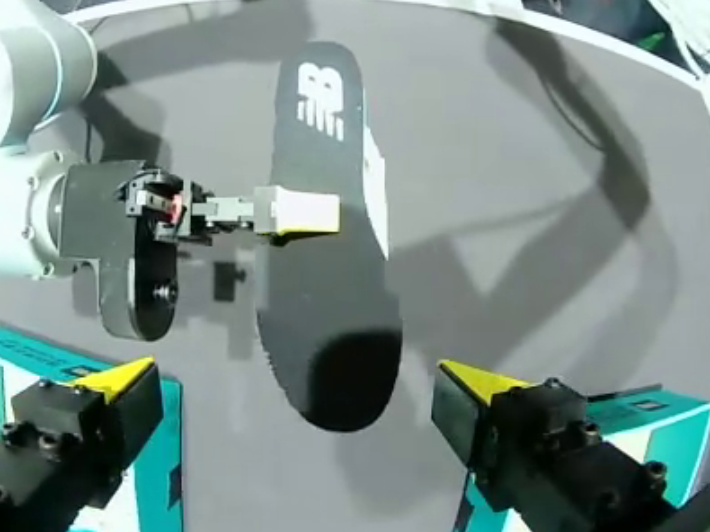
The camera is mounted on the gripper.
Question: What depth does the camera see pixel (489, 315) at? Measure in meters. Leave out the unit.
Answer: 0.475

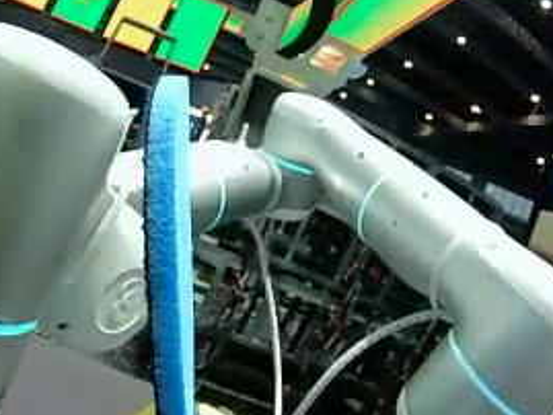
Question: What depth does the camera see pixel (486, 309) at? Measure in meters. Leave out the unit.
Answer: 0.297

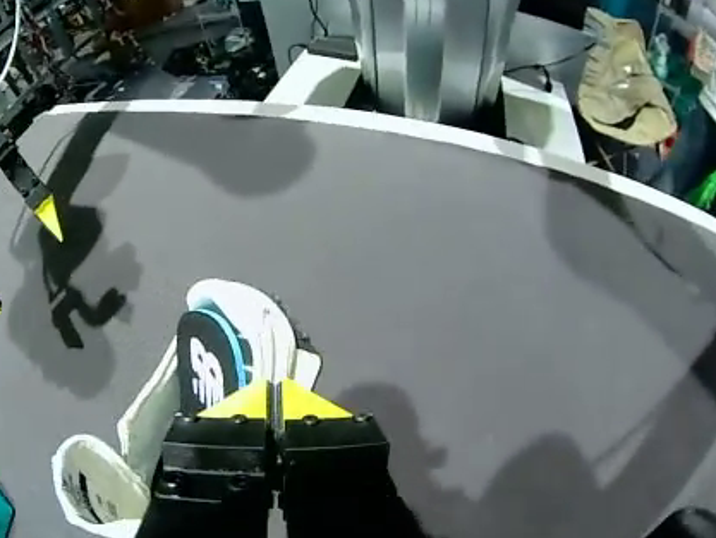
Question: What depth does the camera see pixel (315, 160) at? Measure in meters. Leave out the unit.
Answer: 0.417

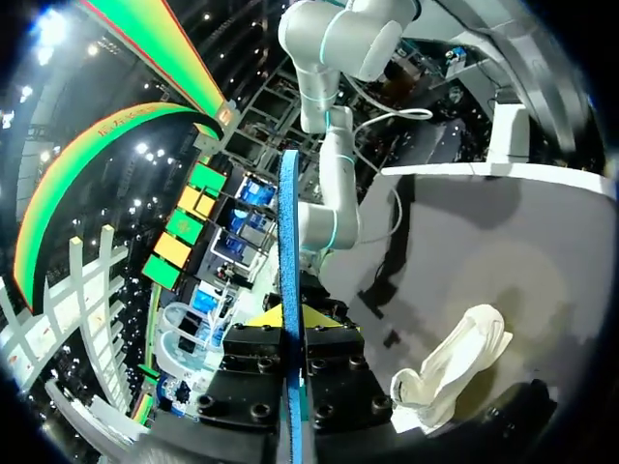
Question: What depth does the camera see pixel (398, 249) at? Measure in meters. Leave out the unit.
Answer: 0.566

